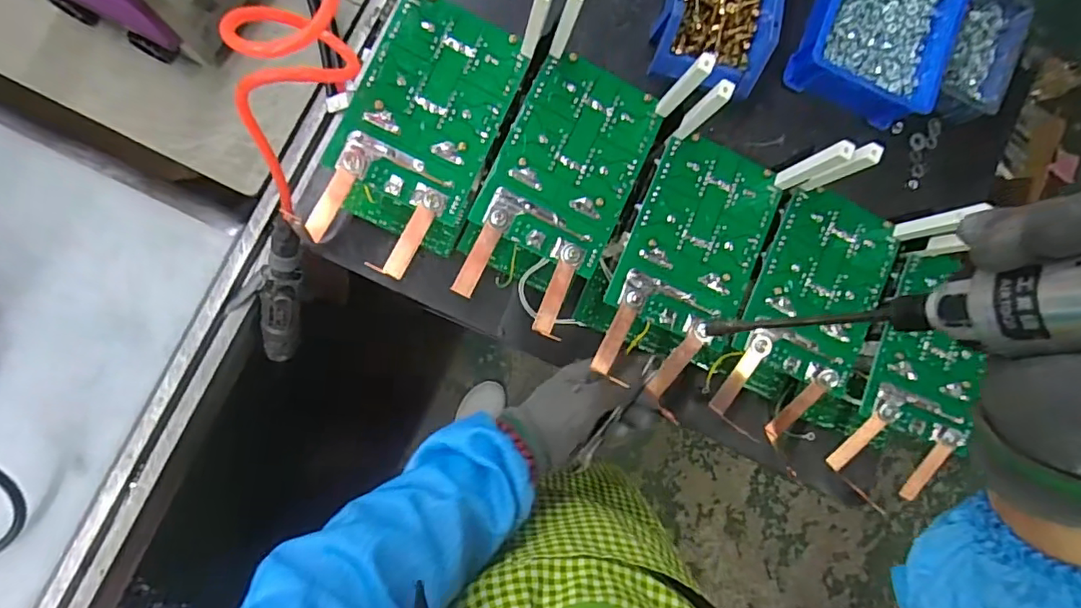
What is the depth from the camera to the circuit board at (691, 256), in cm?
47.1
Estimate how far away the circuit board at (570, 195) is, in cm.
45.5
